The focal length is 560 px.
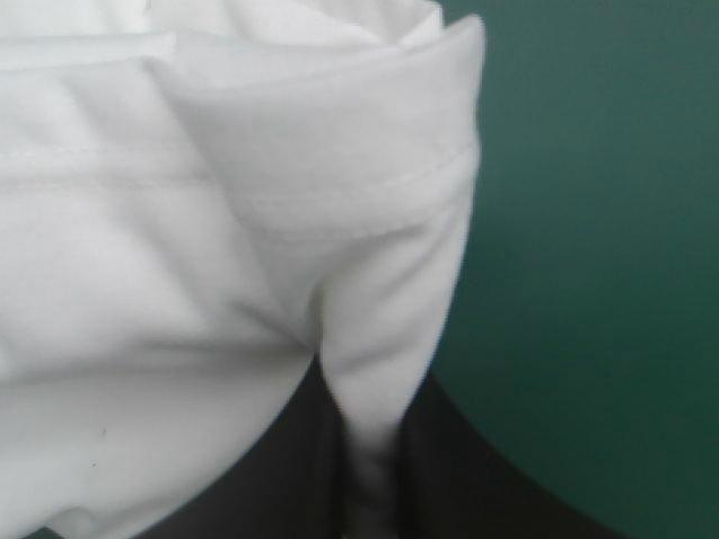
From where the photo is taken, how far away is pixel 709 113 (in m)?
0.16

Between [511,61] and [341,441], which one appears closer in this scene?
[341,441]

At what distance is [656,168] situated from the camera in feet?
0.54

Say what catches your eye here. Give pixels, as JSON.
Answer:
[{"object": "stitched hem", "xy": [371, 185]}]

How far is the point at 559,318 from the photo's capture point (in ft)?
0.58

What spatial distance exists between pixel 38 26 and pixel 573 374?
188mm

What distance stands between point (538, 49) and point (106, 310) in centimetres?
13.6

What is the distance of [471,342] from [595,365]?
0.04m

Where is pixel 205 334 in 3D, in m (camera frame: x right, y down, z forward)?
(-0.039, 0.017, 0.144)

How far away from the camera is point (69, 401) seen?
0.491 ft

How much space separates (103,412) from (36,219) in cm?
5.3

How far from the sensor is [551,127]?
16.2cm

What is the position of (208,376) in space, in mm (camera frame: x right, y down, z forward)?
(-40, 28, 148)

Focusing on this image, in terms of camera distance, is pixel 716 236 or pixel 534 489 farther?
pixel 716 236

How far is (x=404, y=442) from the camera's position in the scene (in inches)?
3.47

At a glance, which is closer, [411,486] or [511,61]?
[411,486]

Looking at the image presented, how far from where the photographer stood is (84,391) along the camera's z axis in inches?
5.88

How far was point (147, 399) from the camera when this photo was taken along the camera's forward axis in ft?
0.49
